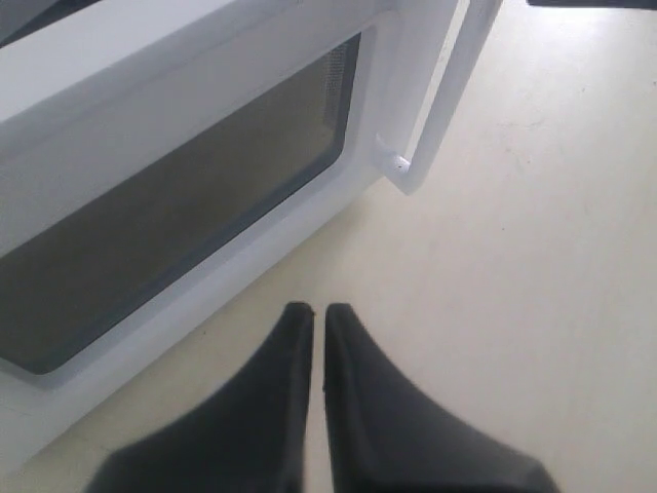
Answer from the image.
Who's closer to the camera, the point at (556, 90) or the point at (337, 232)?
I'd say the point at (337, 232).
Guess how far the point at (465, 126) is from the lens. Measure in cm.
The point at (465, 126) sits about 44.9 cm away.
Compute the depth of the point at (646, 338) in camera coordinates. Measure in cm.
36.4 cm or so.
